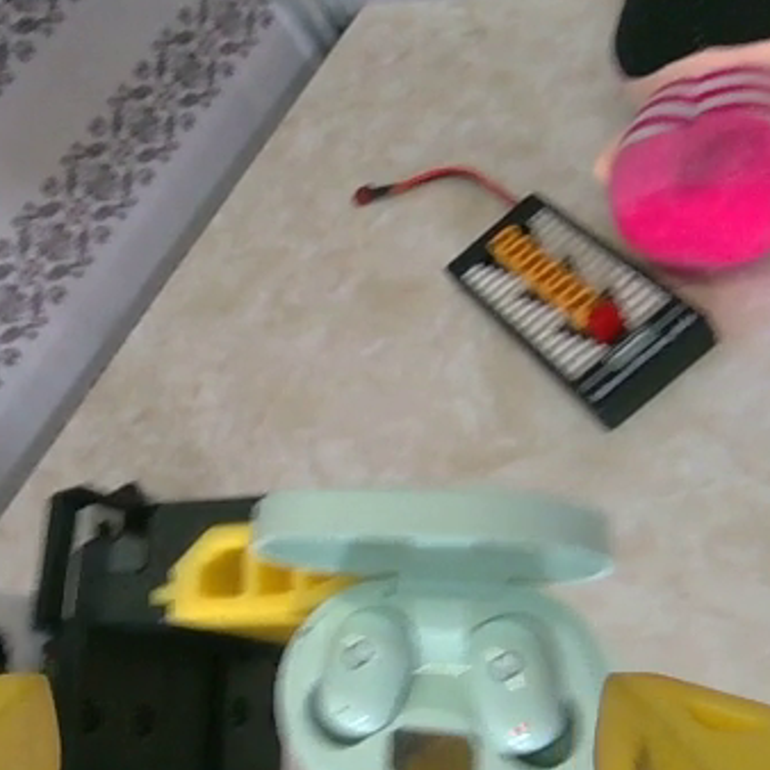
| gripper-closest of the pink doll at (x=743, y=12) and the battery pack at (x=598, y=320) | battery pack |
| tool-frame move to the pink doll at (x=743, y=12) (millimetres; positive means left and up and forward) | (-197, 47, 376) |
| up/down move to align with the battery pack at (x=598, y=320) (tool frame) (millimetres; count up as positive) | -86 |
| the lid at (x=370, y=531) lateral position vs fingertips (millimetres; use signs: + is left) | -7 |
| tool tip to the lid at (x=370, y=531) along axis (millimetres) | 43 |
